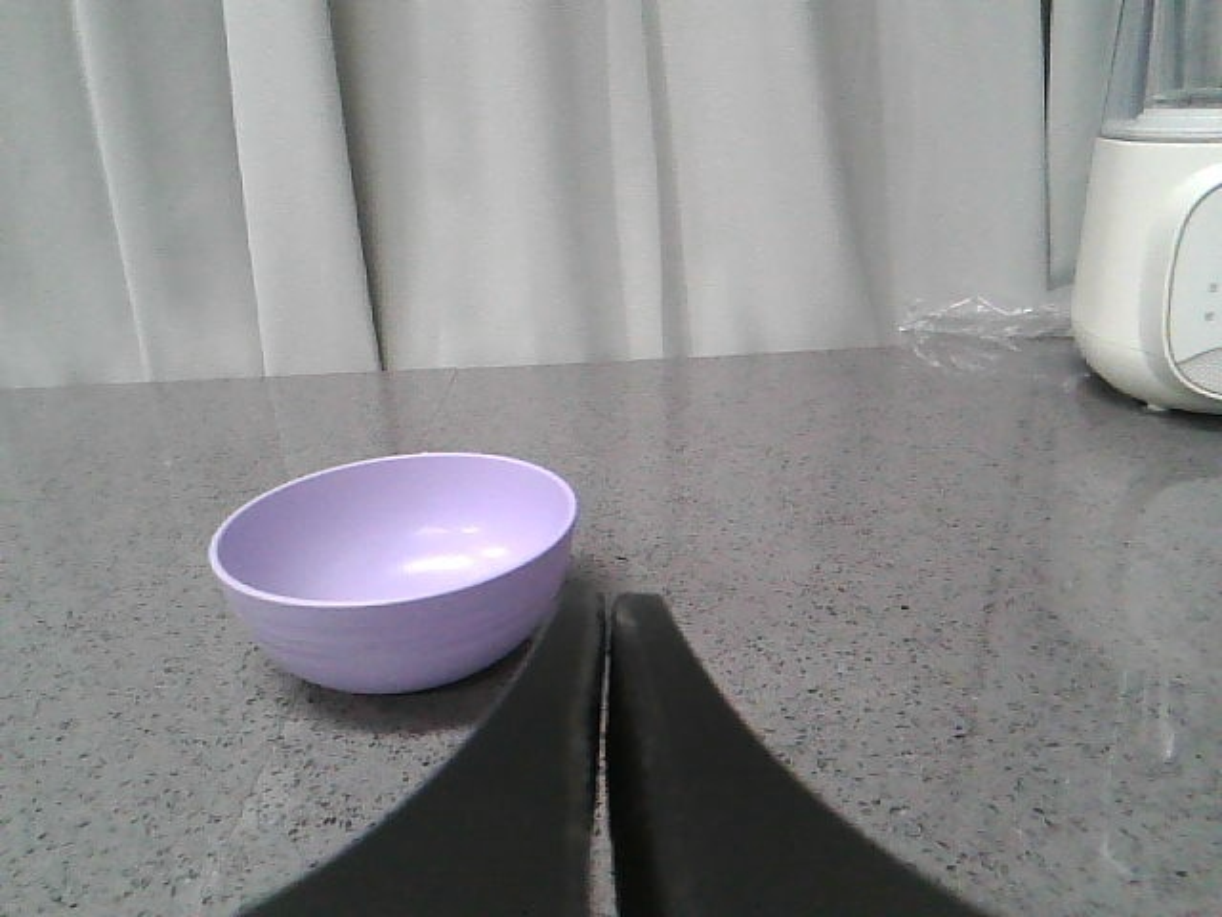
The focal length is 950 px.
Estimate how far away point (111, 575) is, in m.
0.453
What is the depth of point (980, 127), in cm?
75.4
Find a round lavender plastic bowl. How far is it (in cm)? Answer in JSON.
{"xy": [396, 564], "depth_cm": 40.5}
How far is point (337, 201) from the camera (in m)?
0.737
